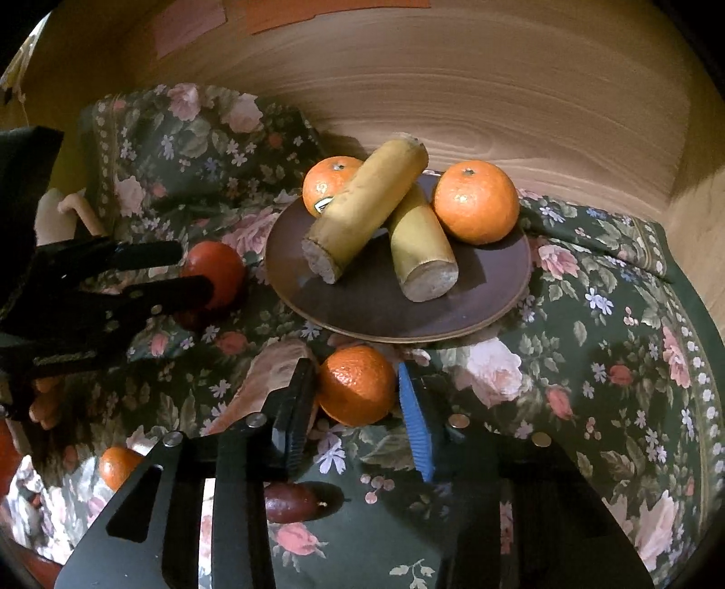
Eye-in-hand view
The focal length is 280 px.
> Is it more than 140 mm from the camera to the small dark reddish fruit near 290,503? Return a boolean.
false
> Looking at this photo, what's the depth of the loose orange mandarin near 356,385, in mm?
About 106 mm from the camera.
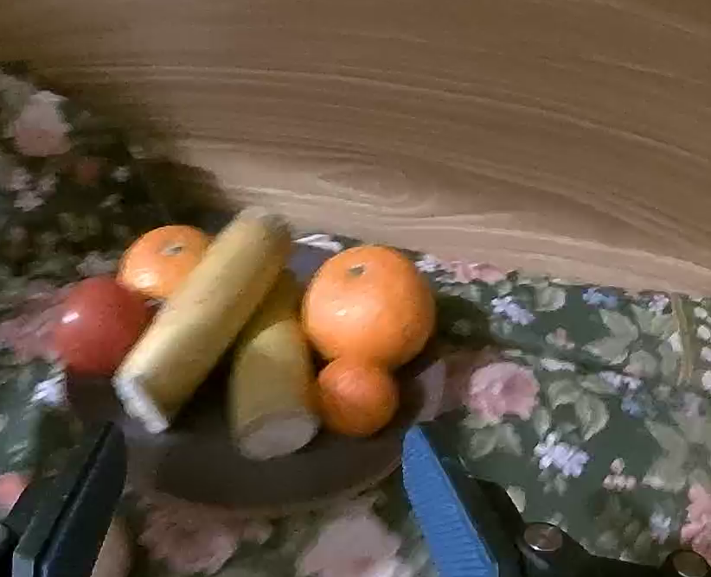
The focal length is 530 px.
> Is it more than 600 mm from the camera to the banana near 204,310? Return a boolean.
false
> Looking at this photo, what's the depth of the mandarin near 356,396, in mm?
About 227 mm from the camera.
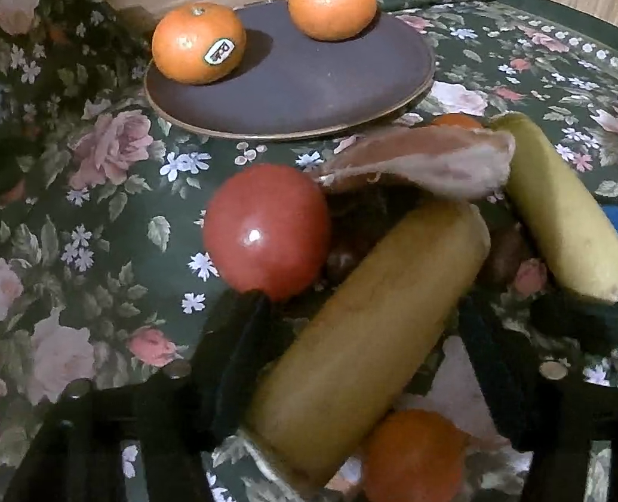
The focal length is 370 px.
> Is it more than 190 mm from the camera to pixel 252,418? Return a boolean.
false
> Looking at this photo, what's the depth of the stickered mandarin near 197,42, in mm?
About 184 mm from the camera.
